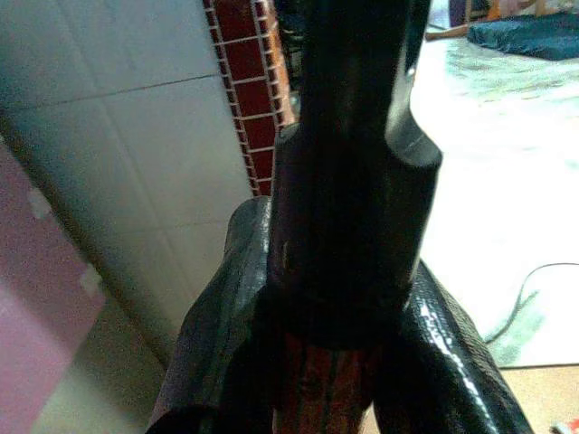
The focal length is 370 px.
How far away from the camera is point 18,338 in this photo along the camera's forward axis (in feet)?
1.322

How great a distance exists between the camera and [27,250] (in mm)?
438

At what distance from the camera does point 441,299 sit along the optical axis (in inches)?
2.47

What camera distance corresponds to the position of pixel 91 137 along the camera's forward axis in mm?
529

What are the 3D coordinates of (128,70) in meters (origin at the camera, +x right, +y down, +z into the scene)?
(-0.210, -0.186, 0.469)

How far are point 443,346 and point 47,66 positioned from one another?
1.905 ft

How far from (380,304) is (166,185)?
0.553 meters

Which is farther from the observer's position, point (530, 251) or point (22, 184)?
point (530, 251)

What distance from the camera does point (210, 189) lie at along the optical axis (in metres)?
0.563

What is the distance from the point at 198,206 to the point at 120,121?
164 mm

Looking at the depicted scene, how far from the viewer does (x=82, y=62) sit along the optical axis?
1.538ft

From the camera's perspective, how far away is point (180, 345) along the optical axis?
0.058 m

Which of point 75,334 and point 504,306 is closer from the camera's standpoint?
point 75,334

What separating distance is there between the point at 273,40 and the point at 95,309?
0.447 metres

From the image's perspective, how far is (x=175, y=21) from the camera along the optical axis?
16.99 inches

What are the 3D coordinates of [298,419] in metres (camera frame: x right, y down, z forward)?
(0.001, 0.039, 0.071)

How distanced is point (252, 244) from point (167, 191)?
0.534 meters

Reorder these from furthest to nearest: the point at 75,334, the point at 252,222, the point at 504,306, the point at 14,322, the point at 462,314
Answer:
the point at 504,306, the point at 75,334, the point at 14,322, the point at 252,222, the point at 462,314

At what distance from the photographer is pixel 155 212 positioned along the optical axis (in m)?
0.598

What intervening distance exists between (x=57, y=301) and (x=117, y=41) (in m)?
0.334

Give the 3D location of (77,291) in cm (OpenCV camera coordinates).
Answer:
(-29.4, 10.4, 50.1)

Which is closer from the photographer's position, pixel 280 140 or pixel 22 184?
pixel 280 140

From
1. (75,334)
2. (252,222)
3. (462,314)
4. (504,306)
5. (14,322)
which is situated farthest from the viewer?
(504,306)
